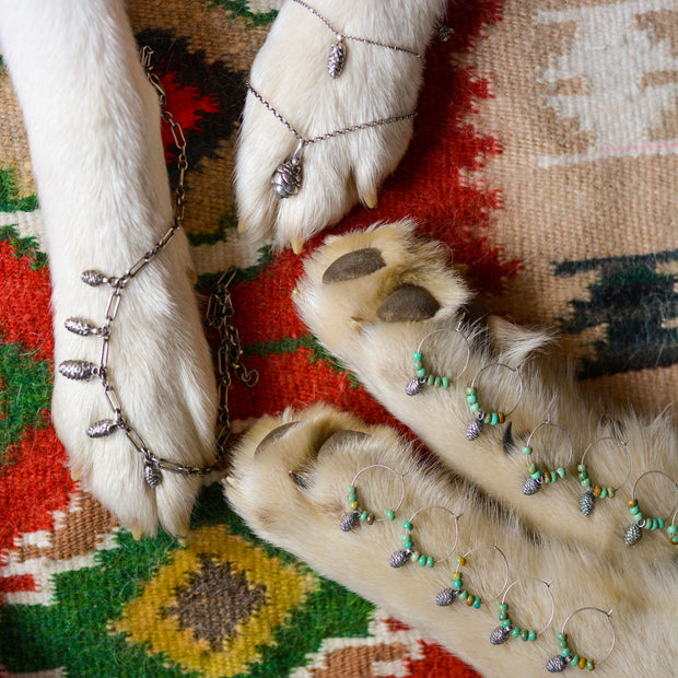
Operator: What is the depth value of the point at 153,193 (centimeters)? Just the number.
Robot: 52.2
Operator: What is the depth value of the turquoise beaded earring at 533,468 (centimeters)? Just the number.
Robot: 51.5
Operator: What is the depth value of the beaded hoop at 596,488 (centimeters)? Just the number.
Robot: 51.8
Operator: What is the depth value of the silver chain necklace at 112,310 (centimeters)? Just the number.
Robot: 50.6
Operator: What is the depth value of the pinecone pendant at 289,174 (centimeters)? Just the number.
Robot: 52.6
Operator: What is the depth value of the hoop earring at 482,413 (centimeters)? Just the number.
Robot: 51.5
